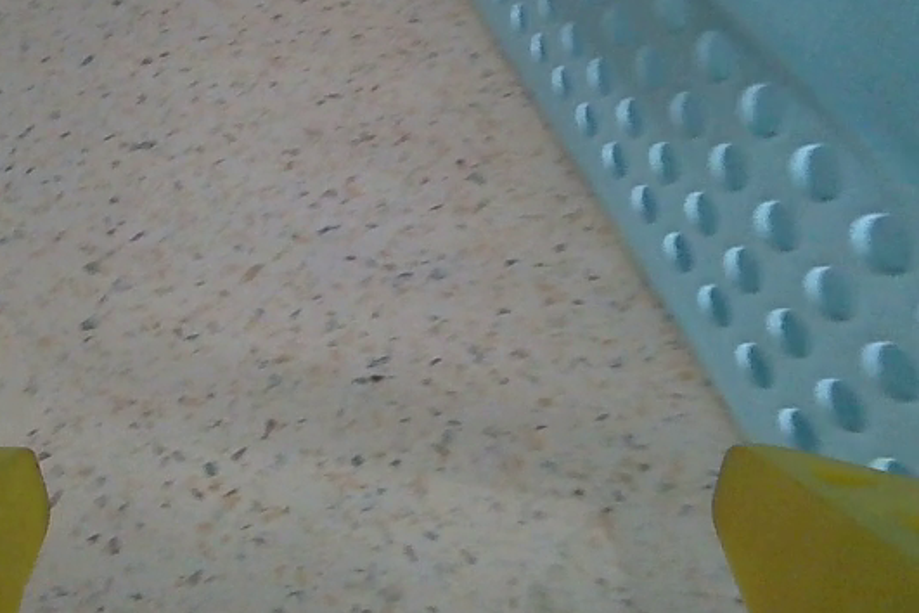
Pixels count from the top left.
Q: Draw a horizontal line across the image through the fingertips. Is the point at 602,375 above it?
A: Yes
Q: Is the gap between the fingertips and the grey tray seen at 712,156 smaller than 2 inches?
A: No
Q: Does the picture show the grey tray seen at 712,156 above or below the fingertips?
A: Above
